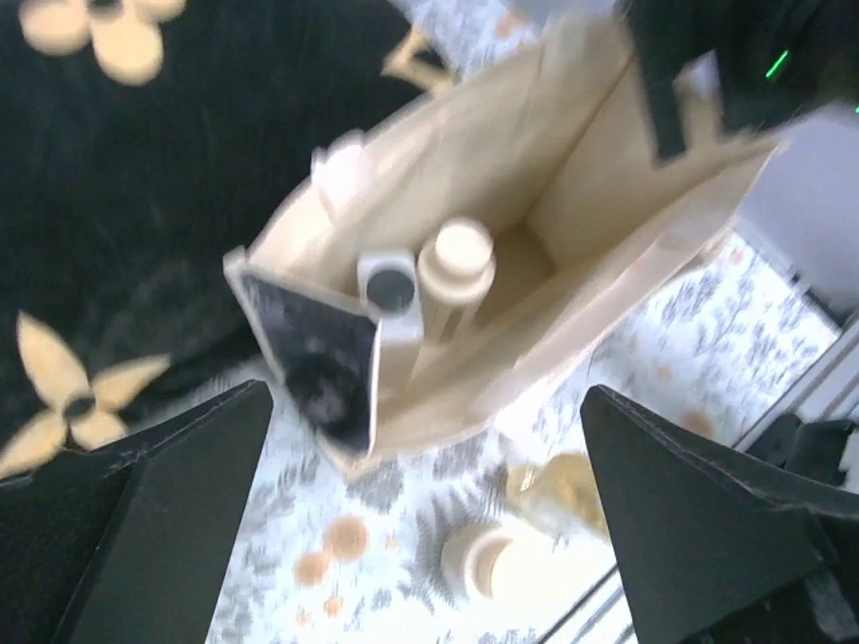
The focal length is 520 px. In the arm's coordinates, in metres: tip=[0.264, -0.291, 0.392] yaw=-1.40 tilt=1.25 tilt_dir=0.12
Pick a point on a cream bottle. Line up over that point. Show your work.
Cream bottle: at (458, 260)
Going straight down, the gripper lands at: (387, 454)
Offset right in the picture ≈ 0.059 m
Offset up in the picture ≈ 0.168 m
Picture right, in the arm's axes = (cos(yaw), sin(yaw)) = (cos(-1.40), sin(-1.40)) = (0.170, -0.985)
Picture up, in the arm's axes = (-sin(yaw), cos(yaw)) = (0.985, 0.170)
Move = offset right × picture right + offset up × picture up = 0.059 × (0.170, -0.985) + 0.168 × (0.985, 0.170) = (0.176, -0.030) m
Target = tip + move = (0.264, -0.291) + (0.176, -0.030) = (0.440, -0.321) m
Distance to move = √(0.176² + (-0.030)²) = 0.179 m
Lined up before moving (within 0.02 m)? 0.179 ≥ 0.02, so no
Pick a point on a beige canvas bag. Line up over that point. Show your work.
Beige canvas bag: at (534, 148)
Going straight down, the gripper lands at: (387, 454)
Offset right in the picture ≈ 0.124 m
Offset up in the picture ≈ 0.270 m
Picture right, in the arm's axes = (cos(yaw), sin(yaw)) = (cos(-1.40), sin(-1.40)) = (0.170, -0.985)
Picture up, in the arm's axes = (-sin(yaw), cos(yaw)) = (0.985, 0.170)
Move = offset right × picture right + offset up × picture up = 0.124 × (0.170, -0.985) + 0.270 × (0.985, 0.170) = (0.287, -0.076) m
Target = tip + move = (0.264, -0.291) + (0.287, -0.076) = (0.551, -0.367) m
Distance to move = √(0.287² + (-0.076)²) = 0.297 m
Lined up before moving (within 0.02 m)? 0.297 ≥ 0.02, so no
